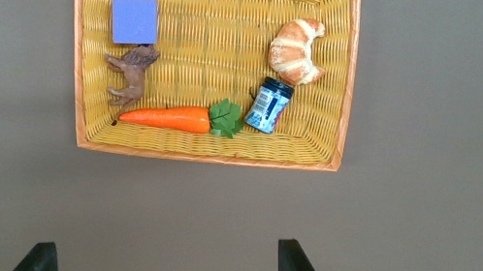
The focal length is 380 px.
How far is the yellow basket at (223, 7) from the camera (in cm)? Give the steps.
Physical size ≈ 38.9 cm
Opposite edges: (76, 47), (354, 72)
Apparent size = √((354 - 76)² + (72 - 47)²) = 279 px
Distance = focal length × physical size / apparent size = 380 × 38.9 / 279 = 53.0 cm
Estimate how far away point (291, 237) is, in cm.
63.0
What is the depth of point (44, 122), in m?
0.599
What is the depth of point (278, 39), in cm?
54.8
